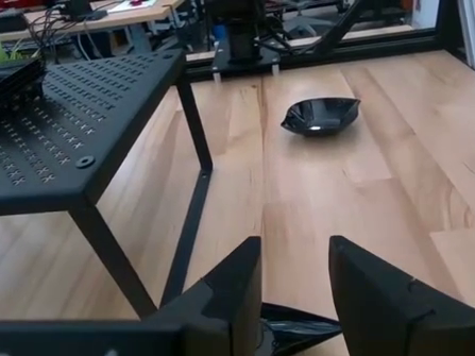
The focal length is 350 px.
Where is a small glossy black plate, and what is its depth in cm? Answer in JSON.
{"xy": [319, 117], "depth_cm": 43.7}
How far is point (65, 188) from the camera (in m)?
0.16
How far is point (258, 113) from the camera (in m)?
0.51
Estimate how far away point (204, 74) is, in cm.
64.8
